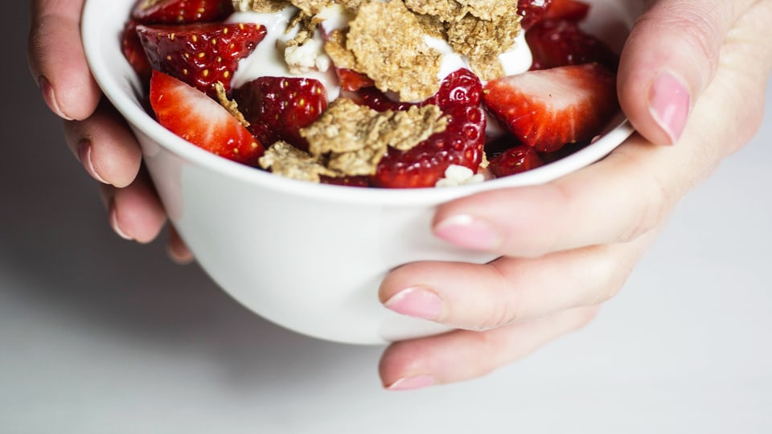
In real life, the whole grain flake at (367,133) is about 0.03 m long.
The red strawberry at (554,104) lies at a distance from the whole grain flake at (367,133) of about 0.05 m.
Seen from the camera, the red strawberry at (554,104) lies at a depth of 0.28 m.
